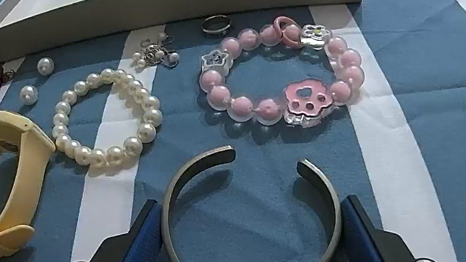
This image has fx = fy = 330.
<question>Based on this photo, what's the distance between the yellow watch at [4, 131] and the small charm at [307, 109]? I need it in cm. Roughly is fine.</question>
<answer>About 16 cm apart.</answer>
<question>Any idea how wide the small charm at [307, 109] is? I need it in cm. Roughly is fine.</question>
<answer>Around 2 cm, I'd say.</answer>
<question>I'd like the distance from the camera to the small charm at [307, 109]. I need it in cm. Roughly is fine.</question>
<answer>Maybe 15 cm.</answer>
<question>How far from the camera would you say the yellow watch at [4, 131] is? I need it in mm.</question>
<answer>The yellow watch at [4, 131] sits about 137 mm away.</answer>
